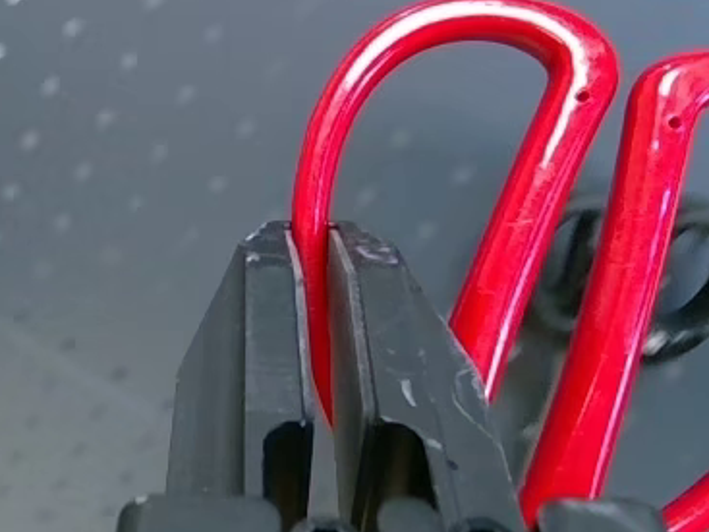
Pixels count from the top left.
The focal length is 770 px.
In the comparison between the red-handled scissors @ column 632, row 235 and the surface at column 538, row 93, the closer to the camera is the red-handled scissors @ column 632, row 235.
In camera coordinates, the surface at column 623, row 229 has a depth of 10.7 cm.
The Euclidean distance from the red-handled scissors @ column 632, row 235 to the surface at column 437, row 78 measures 15.3 cm.
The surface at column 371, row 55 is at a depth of 11.5 cm.
